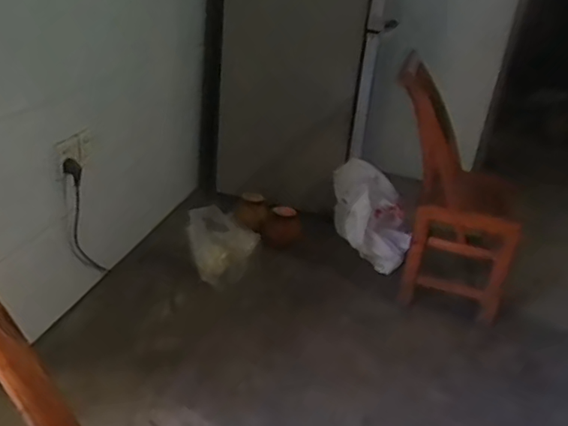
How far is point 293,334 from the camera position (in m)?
1.655

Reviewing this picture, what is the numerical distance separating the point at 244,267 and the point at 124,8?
2.806ft

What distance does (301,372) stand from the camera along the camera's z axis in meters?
1.453

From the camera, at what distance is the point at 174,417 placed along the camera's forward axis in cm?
121.5

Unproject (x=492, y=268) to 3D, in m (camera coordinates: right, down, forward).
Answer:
(0.591, 0.156, 1.628)

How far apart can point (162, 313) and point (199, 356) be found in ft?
0.923

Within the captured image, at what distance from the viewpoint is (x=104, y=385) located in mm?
1274

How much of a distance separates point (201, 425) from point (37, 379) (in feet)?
2.429

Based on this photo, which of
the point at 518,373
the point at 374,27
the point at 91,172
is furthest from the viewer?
the point at 374,27

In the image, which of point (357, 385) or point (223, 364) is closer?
point (223, 364)

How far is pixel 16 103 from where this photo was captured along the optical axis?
1.659 metres

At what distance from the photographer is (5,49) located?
161.3 cm

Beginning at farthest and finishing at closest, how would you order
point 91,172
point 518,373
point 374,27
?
point 374,27 > point 91,172 > point 518,373

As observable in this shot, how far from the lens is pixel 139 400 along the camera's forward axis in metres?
1.286

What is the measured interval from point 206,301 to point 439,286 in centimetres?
66.8

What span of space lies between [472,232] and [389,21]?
0.739 metres

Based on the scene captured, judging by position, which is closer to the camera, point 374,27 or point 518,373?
point 518,373

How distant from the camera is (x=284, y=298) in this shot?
172.8 centimetres

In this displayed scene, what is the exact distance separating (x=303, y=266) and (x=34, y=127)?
90.0 centimetres

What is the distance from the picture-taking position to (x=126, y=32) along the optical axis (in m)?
1.745

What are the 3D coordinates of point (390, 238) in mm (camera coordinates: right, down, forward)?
(336, 79, 1811)

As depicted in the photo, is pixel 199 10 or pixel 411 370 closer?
pixel 411 370

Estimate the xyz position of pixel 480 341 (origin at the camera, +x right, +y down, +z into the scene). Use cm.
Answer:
(61.2, 40.0, 178.7)
